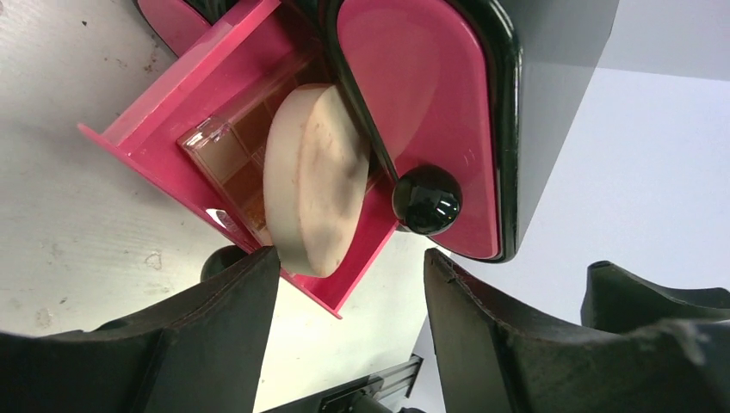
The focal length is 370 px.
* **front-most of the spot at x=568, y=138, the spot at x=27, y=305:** spot at x=27, y=305
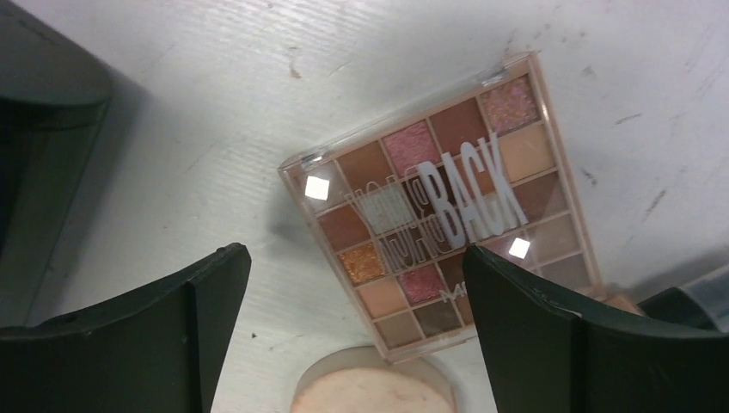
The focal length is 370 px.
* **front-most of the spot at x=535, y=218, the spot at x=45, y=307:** spot at x=535, y=218
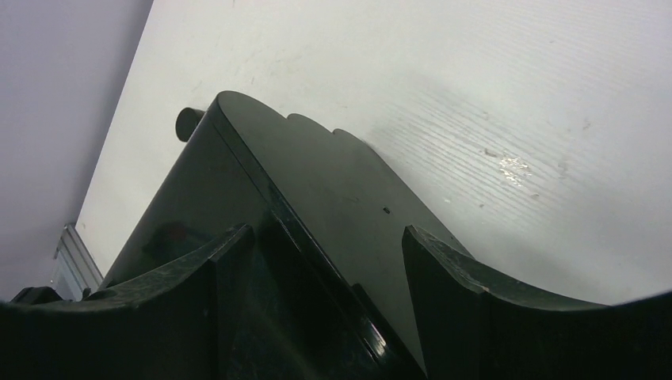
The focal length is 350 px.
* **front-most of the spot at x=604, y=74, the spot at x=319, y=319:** spot at x=319, y=319
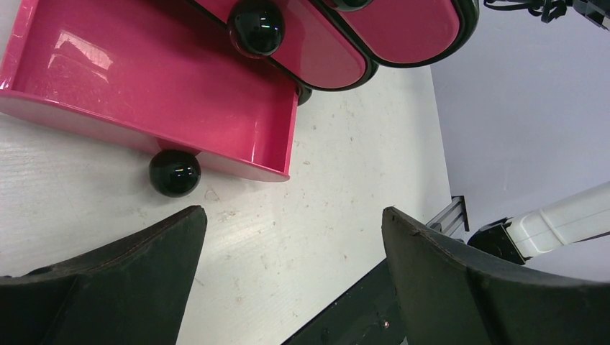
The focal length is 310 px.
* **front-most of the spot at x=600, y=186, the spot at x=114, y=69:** spot at x=114, y=69
